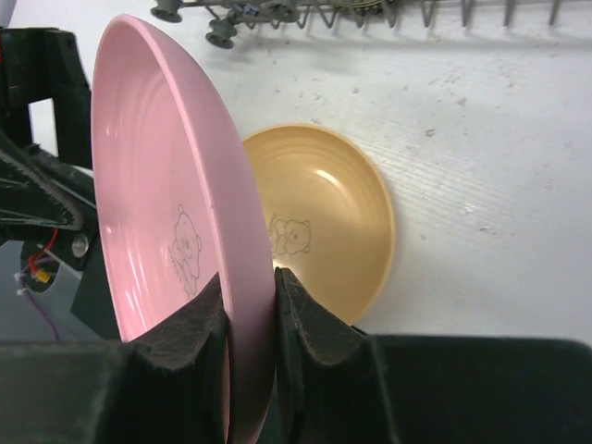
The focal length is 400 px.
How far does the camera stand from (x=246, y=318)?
0.331ft

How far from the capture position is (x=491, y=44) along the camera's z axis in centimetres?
33.1

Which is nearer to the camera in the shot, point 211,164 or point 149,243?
point 211,164

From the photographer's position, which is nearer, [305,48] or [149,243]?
[149,243]

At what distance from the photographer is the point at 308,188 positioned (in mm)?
380

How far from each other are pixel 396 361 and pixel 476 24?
0.375 metres

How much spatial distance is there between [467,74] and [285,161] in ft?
0.559

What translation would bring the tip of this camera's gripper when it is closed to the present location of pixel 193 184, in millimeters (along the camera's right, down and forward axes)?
(-30, -35, 27)

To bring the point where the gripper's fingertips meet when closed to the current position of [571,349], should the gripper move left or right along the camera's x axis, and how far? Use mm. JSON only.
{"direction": "right", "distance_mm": 39}

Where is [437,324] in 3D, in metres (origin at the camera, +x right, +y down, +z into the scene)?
(0.112, 0.082, 0.331)

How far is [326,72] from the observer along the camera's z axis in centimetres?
38.6

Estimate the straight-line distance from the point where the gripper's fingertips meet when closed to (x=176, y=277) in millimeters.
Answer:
79

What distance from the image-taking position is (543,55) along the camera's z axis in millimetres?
316

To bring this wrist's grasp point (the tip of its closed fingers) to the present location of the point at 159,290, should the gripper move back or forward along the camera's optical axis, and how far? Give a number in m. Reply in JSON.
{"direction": "forward", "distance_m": 0.079}

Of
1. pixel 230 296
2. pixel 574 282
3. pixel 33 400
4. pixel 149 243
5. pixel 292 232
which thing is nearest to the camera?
pixel 33 400

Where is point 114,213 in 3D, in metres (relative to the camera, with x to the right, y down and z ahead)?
(-0.114, -0.005, 0.243)

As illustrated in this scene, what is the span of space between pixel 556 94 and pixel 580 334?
0.173m

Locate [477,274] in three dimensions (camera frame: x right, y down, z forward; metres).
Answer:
(0.140, 0.040, 0.322)

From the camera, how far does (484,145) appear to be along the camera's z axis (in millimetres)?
327

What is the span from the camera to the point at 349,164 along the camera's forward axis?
354mm

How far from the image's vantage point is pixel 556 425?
1.23 inches

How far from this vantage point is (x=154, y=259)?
228 mm

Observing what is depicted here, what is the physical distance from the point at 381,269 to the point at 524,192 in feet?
0.394

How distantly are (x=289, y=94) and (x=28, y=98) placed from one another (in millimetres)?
229

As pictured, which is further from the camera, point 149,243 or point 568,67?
point 568,67

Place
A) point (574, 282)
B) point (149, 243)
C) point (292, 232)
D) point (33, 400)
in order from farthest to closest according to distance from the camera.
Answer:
point (292, 232), point (574, 282), point (149, 243), point (33, 400)

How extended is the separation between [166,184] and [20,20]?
631 millimetres
